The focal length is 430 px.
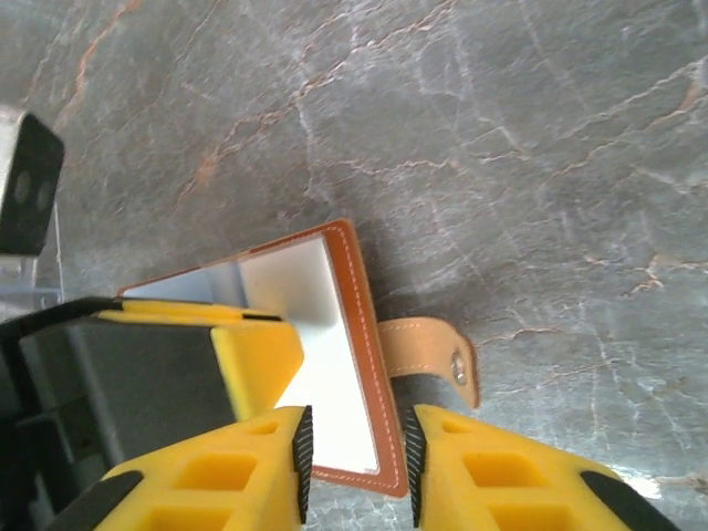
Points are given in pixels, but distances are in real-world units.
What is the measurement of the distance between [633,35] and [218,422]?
6.62 inches

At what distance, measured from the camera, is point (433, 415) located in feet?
0.272

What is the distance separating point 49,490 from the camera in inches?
4.44

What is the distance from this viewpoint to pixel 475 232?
0.158 metres

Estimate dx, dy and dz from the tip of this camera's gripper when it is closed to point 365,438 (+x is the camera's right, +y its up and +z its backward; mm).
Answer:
(2, -30, -65)

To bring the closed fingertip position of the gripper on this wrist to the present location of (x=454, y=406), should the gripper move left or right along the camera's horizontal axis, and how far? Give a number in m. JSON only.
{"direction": "right", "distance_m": 0.037}

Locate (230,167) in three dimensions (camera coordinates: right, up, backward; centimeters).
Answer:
(-6.2, 4.5, -20.8)

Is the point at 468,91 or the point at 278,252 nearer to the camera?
the point at 468,91

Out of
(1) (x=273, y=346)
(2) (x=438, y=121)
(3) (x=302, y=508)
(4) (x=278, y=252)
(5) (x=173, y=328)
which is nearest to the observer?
(3) (x=302, y=508)

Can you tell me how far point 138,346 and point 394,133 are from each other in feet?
0.380

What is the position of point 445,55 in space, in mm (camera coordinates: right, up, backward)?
(32, 75, -156)

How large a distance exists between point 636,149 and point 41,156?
7.47 inches

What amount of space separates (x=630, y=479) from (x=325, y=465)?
0.361ft

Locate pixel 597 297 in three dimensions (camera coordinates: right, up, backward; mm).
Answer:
(79, -12, -142)

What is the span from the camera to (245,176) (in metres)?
0.204

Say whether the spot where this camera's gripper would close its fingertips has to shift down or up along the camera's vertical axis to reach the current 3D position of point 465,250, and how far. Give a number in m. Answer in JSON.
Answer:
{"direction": "up", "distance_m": 0.039}

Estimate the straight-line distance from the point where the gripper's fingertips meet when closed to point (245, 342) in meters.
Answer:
0.049

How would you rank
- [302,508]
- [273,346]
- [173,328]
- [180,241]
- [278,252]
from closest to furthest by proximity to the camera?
[302,508] < [173,328] < [273,346] < [278,252] < [180,241]

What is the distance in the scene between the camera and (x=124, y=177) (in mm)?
244

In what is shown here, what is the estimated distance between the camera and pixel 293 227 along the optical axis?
0.639ft

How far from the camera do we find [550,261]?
0.148 m

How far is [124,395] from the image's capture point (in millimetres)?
114

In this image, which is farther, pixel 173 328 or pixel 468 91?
pixel 468 91

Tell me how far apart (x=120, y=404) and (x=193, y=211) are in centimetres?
12.8

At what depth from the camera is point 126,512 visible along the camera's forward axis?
55 millimetres

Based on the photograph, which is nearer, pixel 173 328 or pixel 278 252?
pixel 173 328

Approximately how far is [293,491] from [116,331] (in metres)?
0.067
